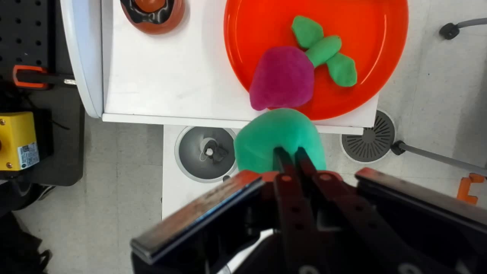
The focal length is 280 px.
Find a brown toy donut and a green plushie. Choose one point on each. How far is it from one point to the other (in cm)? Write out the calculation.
Brown toy donut: at (154, 15), depth ~ 25.8 cm
Green plushie: at (283, 128), depth ~ 16.9 cm
Gap across the image ~ 15.1 cm
Depth gap = 25.8 - 16.9 = 8.9 cm
Straight-line distance = sqrt(gap across the image**2 + depth gap**2) = sqrt(15.1**2 + 8.9**2) = 17.5 cm
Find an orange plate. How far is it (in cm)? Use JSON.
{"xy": [367, 21], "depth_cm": 28.8}
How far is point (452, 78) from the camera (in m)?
1.155
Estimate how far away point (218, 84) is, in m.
0.298
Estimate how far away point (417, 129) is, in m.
1.194
